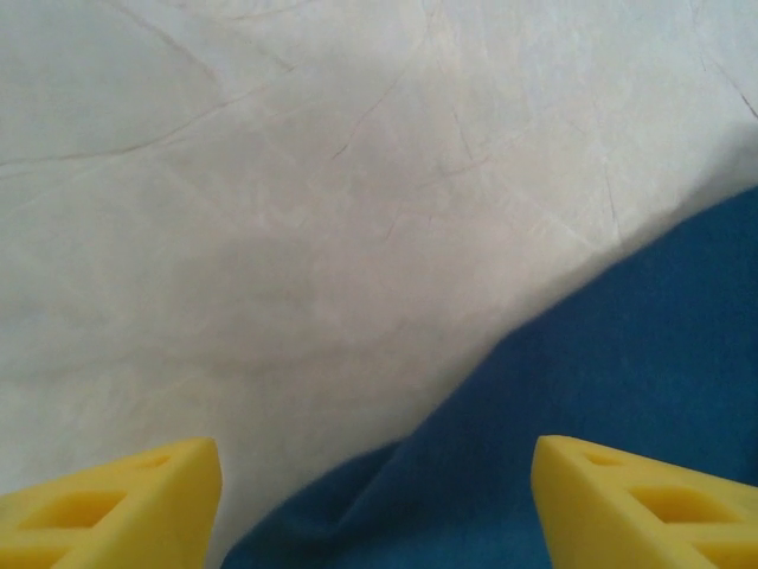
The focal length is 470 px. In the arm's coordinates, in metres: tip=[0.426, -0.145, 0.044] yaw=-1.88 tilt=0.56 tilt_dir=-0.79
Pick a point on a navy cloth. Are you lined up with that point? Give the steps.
Navy cloth: pixel (641, 366)
Spot straight below the gripper: (350, 433)
Offset right in the image ≈ 0.075 m
Offset up in the image ≈ 0.015 m
Image right, in the arm's axes = (cos(yaw), sin(yaw)) = (cos(-1.88), sin(-1.88)) = (-0.304, -0.953)
Image up, in the arm's axes = (-sin(yaw), cos(yaw)) = (0.953, -0.304)
Move = offset right × image right + offset up × image up = 0.075 × (-0.304, -0.953) + 0.015 × (0.953, -0.304) = (-0.009, -0.076) m
New position = tip + move = (0.426, -0.145) + (-0.009, -0.076) = (0.417, -0.221) m
Distance to move = √((-0.009)² + (-0.076)²) = 0.077 m
Lined up (within 0.02 m)? 0.077 ≥ 0.02, so no
